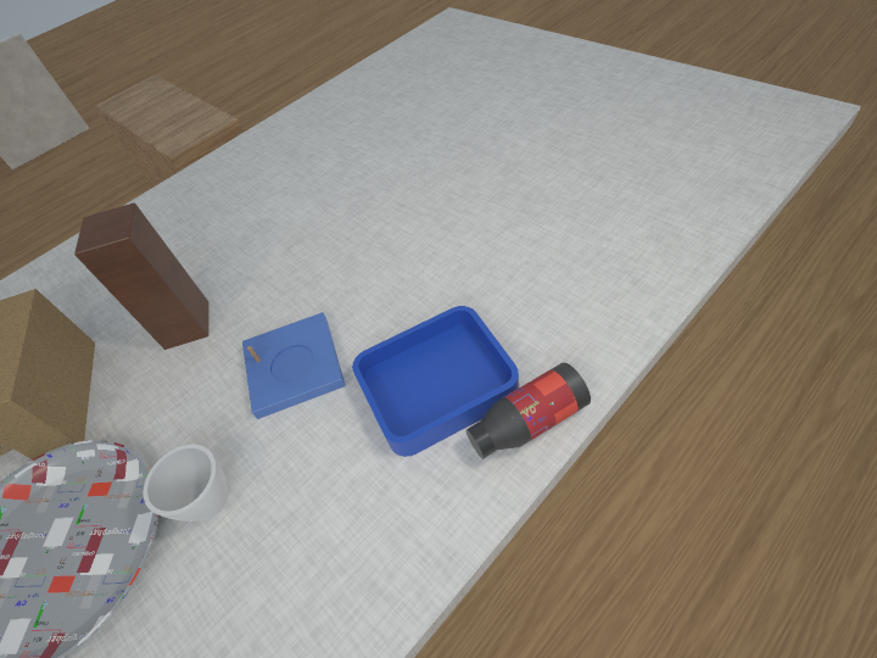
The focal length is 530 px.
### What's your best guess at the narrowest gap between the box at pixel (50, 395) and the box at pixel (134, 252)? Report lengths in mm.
87 mm

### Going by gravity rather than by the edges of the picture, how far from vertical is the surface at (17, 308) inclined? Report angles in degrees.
90 deg

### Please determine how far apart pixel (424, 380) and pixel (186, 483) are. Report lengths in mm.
246 mm

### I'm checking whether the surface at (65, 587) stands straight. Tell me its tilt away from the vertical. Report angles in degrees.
90 deg

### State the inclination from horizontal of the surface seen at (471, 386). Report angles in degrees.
0 deg

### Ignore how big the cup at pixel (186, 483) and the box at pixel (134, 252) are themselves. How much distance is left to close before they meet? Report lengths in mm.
175 mm

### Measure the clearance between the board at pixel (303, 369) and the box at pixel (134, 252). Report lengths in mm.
58 mm

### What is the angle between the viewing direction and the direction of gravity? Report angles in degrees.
39 deg

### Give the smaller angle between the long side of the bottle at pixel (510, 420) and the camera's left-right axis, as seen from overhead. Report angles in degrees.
30 deg

